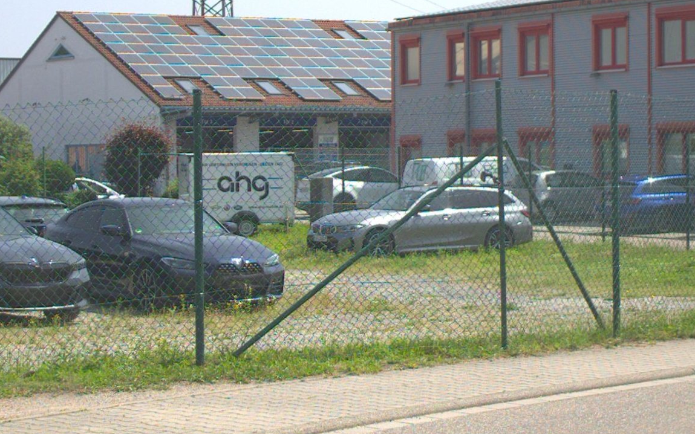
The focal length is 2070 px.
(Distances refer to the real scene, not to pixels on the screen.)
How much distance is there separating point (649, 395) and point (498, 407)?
141 centimetres

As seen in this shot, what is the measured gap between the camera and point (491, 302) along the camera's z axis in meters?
28.9

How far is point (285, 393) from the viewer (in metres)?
13.4

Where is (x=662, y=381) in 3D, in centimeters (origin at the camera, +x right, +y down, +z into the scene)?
(221, 115, 1461)

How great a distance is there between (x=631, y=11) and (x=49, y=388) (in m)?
49.6

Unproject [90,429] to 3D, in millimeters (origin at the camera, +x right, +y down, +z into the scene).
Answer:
(-1438, 1180, 11553)

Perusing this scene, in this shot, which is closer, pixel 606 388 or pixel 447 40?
pixel 606 388

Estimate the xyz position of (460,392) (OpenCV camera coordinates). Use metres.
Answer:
(0.75, 1.15, 13.70)

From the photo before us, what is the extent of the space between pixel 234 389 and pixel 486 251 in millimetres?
27716

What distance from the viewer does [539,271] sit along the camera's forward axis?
34722 mm

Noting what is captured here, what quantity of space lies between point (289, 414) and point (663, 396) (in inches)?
119

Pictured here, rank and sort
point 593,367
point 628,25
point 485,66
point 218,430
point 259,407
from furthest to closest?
point 485,66 → point 628,25 → point 593,367 → point 259,407 → point 218,430

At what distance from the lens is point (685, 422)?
1259cm

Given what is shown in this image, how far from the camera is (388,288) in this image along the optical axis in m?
31.9

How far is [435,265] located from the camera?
1461 inches

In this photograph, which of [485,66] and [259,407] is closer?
[259,407]

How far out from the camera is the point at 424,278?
3398 centimetres

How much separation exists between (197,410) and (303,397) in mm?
930

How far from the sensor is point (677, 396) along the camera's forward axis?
14057mm

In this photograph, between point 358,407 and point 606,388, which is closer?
point 358,407

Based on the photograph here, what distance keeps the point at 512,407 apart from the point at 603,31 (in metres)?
50.0

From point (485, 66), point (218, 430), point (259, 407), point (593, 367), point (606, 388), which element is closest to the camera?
point (218, 430)

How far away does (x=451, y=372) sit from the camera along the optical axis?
48.5 ft
